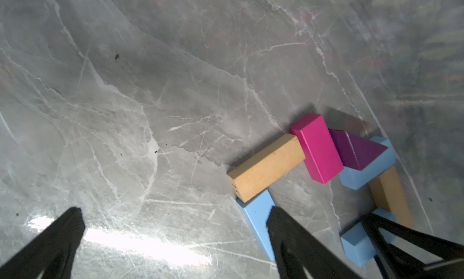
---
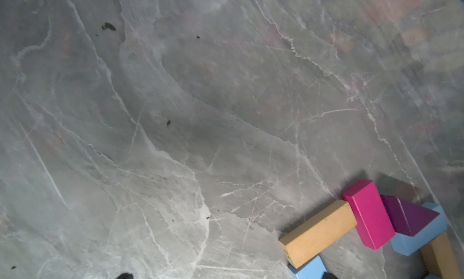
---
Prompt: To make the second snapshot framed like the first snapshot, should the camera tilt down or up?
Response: Down

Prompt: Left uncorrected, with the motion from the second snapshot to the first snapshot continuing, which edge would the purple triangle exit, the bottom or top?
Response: Top

